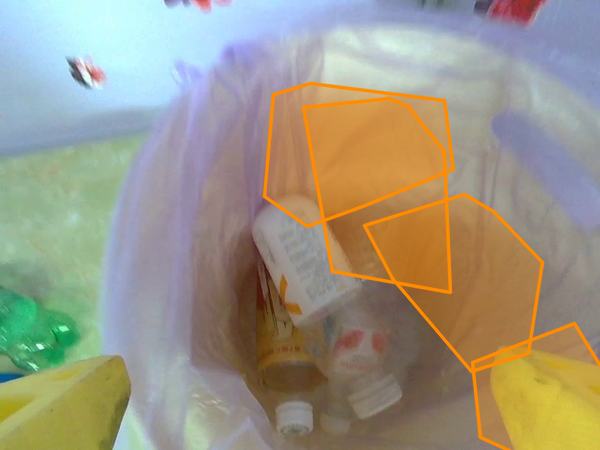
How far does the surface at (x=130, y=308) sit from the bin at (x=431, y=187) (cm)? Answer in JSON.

{"value_cm": 25.9}

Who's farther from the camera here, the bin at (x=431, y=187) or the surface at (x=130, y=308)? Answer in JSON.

{"value": "bin at (x=431, y=187)"}

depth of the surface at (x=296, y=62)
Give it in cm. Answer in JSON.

{"value_cm": 21.2}

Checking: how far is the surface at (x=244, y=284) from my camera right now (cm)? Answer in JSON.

{"value_cm": 36.7}

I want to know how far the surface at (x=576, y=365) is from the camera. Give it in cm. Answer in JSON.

{"value_cm": 7.7}

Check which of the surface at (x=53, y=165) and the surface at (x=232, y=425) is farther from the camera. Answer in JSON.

{"value": "surface at (x=53, y=165)"}

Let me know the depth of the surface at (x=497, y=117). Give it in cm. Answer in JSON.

{"value_cm": 23.3}

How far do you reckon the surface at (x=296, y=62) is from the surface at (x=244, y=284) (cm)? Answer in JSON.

{"value_cm": 22.6}

